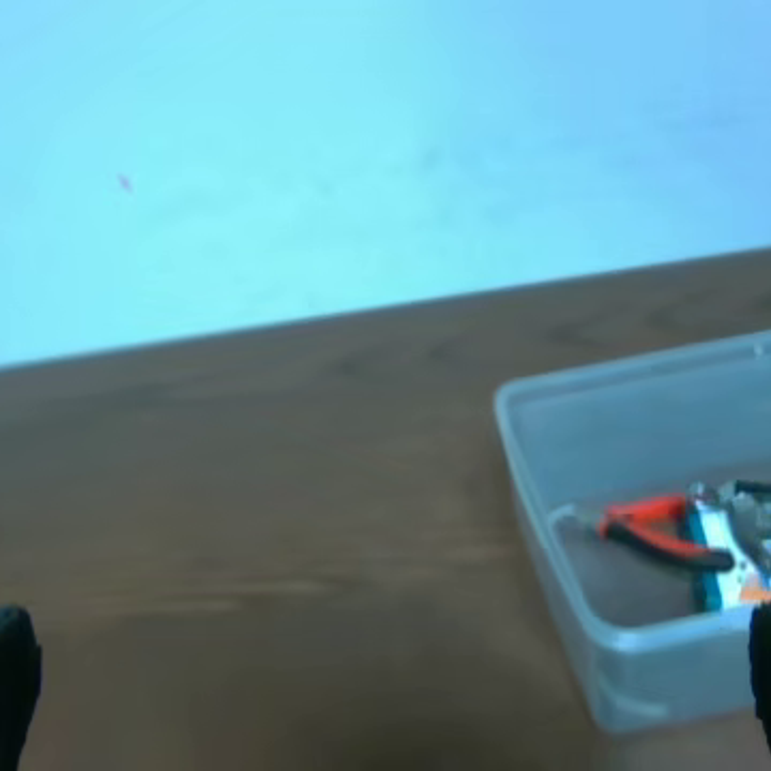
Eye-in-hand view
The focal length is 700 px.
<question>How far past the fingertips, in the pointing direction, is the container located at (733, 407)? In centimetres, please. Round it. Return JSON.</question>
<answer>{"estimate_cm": 33}</answer>
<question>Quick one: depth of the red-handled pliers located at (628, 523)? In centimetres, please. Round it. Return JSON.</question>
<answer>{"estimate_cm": 43}</answer>
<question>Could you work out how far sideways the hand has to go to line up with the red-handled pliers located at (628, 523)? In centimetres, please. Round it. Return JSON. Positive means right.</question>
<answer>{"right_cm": 13}</answer>
